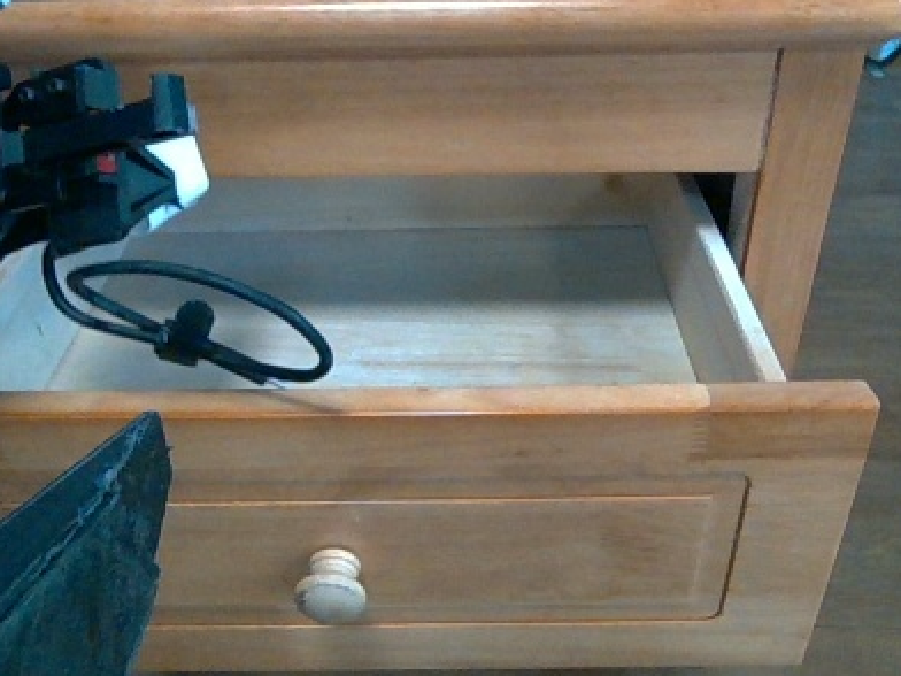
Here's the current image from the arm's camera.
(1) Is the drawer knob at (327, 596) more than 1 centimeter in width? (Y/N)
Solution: Y
